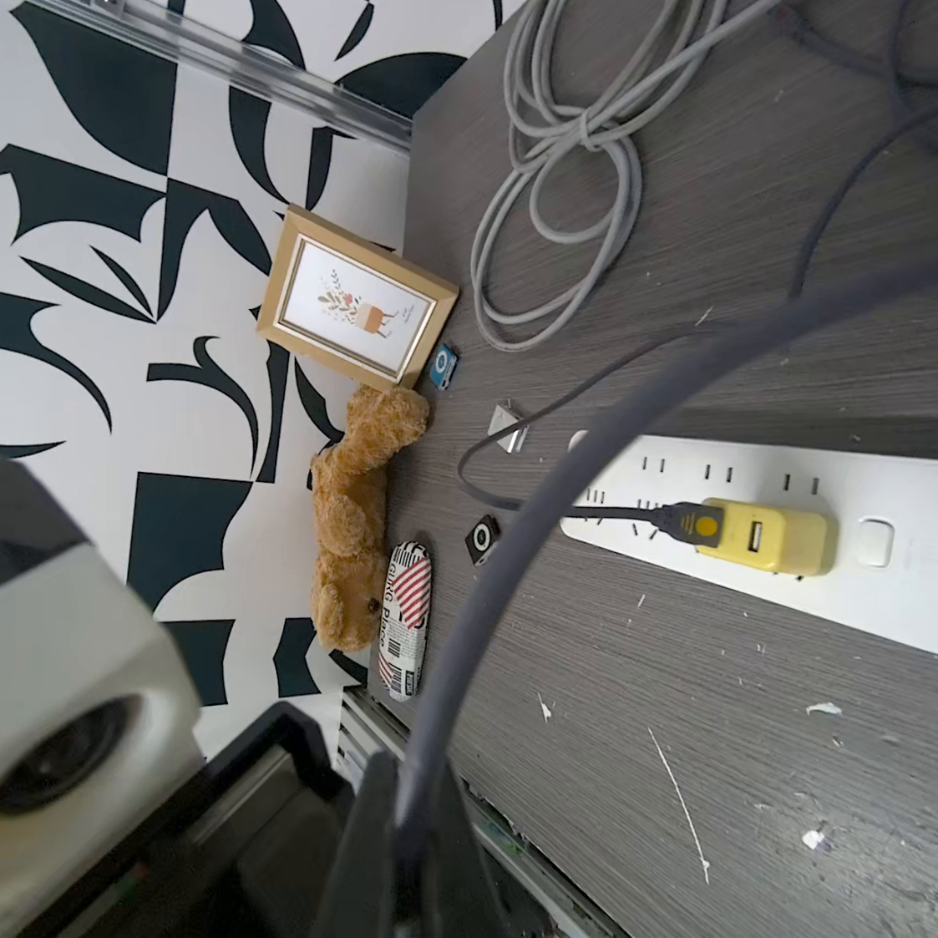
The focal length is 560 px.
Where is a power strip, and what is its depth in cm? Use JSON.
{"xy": [901, 556], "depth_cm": 23.6}
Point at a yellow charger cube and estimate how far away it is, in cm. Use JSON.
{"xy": [770, 537], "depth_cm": 23.9}
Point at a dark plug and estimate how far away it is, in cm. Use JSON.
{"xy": [685, 524], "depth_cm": 24.6}
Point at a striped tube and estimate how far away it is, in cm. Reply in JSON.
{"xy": [405, 619], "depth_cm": 60.2}
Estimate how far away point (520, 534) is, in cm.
7.6
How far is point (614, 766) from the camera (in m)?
0.39
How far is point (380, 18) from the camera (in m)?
0.62
